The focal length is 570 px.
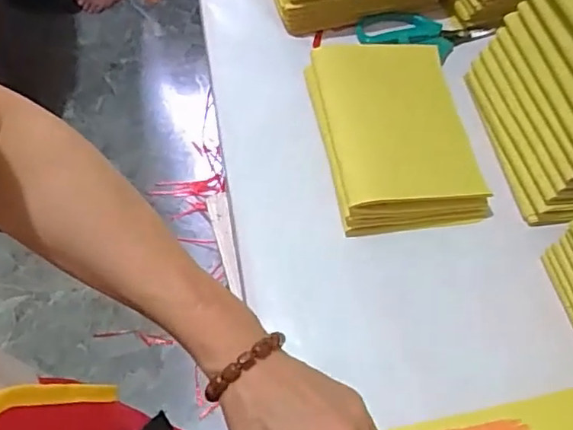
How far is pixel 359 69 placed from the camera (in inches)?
19.39

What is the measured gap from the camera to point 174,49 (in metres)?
1.811

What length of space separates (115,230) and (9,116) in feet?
0.268

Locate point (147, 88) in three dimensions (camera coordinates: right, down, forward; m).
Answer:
(-0.440, -0.401, 1.819)

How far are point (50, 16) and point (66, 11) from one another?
58 millimetres

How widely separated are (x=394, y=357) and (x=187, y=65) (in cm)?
135.1

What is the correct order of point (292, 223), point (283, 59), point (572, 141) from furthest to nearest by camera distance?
point (292, 223), point (283, 59), point (572, 141)

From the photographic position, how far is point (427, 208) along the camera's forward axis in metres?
0.441

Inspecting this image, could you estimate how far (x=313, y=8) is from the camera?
542 millimetres

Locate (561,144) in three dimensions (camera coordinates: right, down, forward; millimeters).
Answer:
(206, -52, 430)

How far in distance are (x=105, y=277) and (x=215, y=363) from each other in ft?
0.250

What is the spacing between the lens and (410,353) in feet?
2.137

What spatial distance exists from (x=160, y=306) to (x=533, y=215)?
0.309 m

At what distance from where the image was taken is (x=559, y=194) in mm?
440

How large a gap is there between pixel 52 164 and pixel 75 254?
50 millimetres

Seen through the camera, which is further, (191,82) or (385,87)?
(191,82)

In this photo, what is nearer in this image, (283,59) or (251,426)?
(251,426)

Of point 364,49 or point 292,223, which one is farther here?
point 292,223

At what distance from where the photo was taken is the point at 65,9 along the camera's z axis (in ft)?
6.374

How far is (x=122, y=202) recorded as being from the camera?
0.322 m

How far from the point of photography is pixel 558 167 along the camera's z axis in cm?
43.0

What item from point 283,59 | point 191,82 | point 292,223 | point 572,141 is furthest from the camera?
point 191,82

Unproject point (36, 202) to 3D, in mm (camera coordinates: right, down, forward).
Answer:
(-132, -7, 303)
